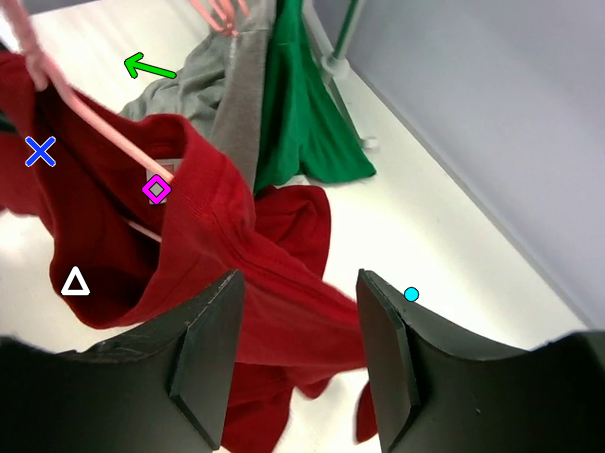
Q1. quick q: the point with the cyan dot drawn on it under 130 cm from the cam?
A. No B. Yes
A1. B

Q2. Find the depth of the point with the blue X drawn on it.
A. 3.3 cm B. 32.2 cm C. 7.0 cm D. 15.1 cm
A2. D

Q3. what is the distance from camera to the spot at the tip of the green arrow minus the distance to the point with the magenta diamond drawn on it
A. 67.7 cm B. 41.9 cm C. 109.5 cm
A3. B

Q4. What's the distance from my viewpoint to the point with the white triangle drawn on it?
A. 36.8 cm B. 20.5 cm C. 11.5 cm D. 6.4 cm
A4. B

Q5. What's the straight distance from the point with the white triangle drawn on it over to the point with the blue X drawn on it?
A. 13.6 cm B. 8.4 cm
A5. B

